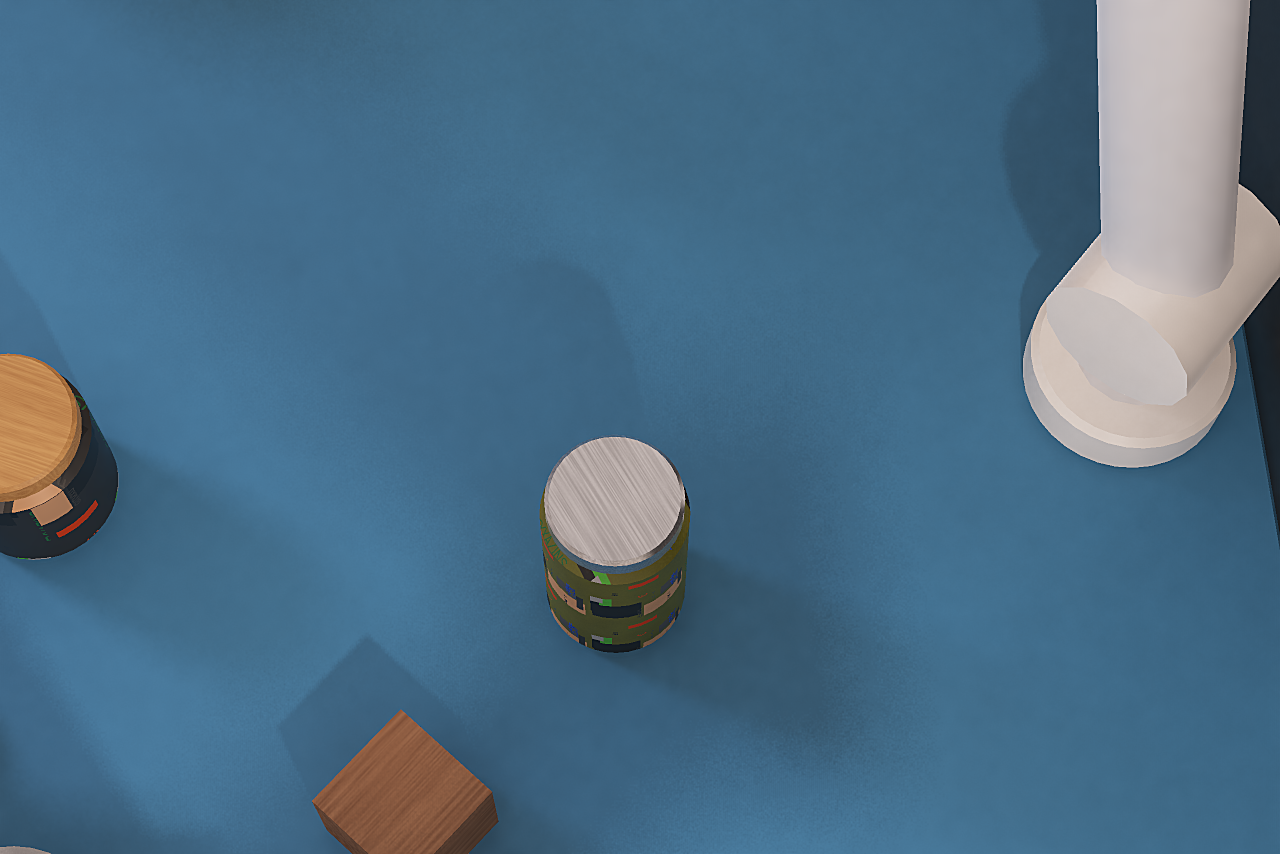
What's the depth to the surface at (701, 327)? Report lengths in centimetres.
About 127.9 cm.
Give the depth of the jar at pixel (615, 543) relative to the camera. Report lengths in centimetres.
About 108.9 cm.
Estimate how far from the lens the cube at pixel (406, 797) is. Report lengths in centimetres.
About 111.6 cm.
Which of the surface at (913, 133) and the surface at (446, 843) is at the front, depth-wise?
The surface at (446, 843).
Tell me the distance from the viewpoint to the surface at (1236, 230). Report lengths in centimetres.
About 113.3 cm.
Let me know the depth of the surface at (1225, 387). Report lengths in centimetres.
About 122.9 cm.
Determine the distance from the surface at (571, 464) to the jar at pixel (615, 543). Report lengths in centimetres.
About 4.5 cm.
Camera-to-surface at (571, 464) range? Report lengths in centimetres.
About 110.4 cm.
